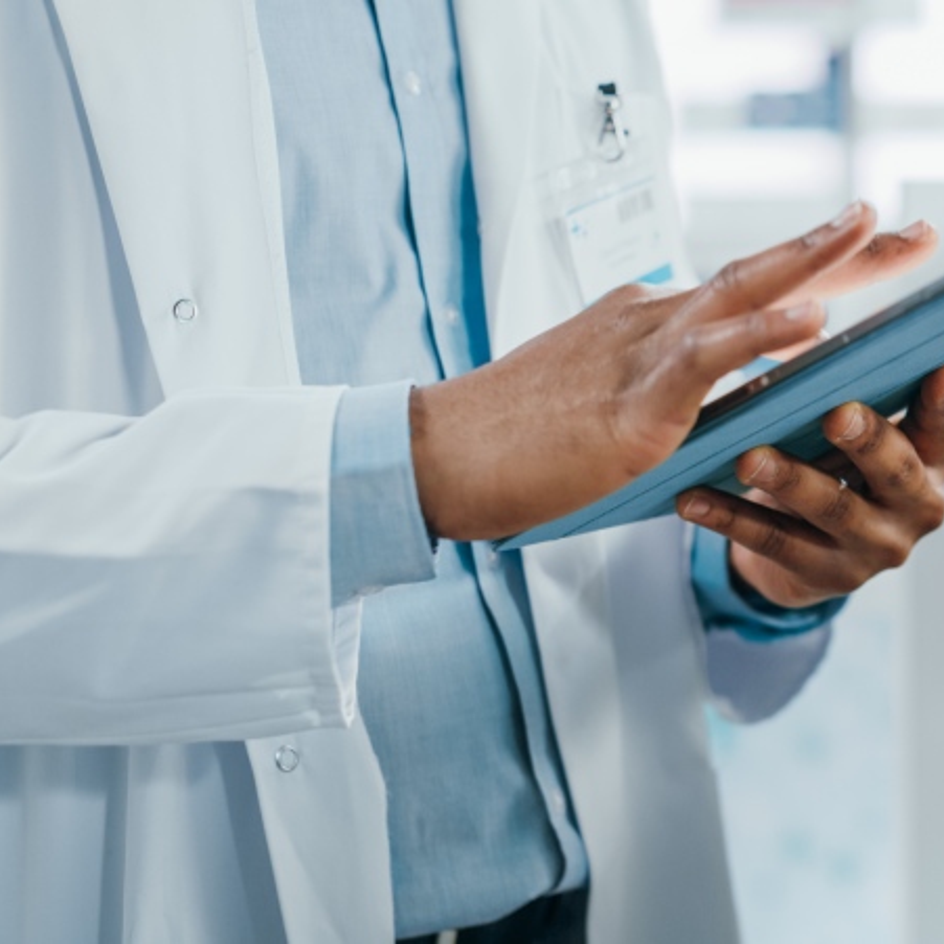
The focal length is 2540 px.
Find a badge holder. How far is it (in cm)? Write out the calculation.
Position in the image: (616, 206)
Edge pixels: (612, 84), (620, 285)
Size in pixels = √((620 − 612)² + (285 − 84)²) = 201 px
Real size ≈ 9.2 cm
Depth = focal length × real size ÷ size in pixels = 2540 × 9.2 ÷ 201 = 116.3 cm
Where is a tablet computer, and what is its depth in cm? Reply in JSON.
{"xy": [886, 363], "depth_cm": 89.6}
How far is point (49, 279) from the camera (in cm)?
99.7
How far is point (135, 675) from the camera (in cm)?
90.1
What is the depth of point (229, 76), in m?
1.03
